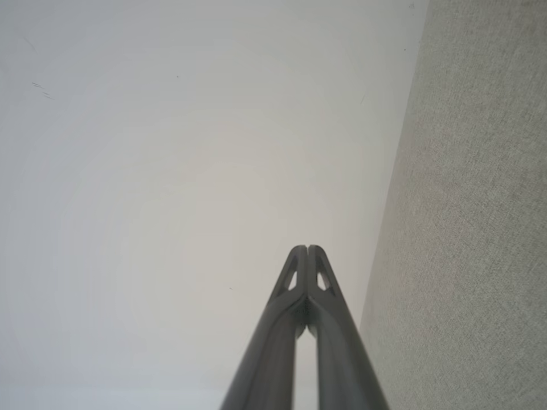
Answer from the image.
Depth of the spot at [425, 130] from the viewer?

26.0 centimetres

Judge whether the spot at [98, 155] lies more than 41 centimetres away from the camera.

Yes

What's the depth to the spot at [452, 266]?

20.6 centimetres

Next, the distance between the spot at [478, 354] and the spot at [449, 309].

4.0 centimetres

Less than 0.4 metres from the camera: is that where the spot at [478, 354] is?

Yes

